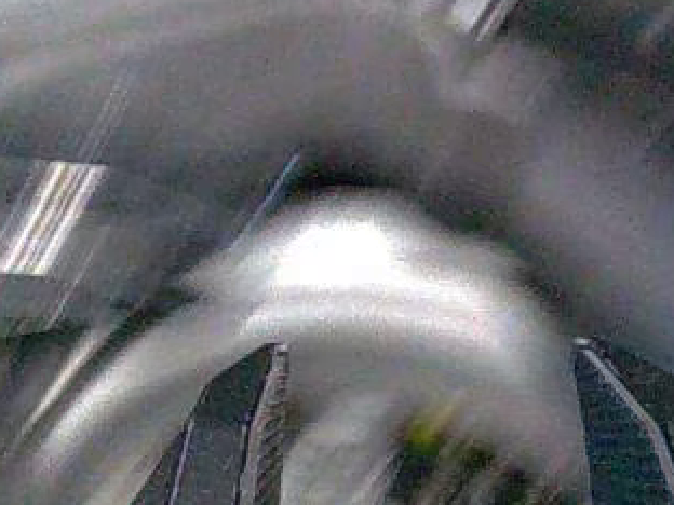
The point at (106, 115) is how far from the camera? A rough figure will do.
The depth is 35 cm.
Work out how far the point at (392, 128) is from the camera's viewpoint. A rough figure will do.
43 cm.
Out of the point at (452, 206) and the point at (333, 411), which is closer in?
The point at (452, 206), by the look of it.
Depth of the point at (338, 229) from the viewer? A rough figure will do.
Roughly 47 cm from the viewpoint.
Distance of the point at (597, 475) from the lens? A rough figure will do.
10 cm.
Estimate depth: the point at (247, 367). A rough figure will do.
About 10 cm from the camera.
